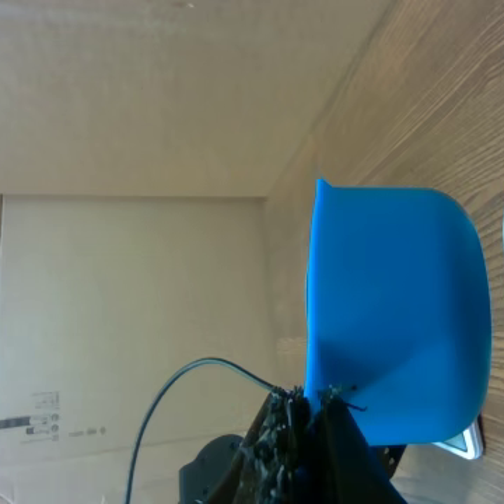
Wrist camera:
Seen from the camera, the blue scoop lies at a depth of 10.1 cm.
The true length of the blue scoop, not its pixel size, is 6.3 cm.
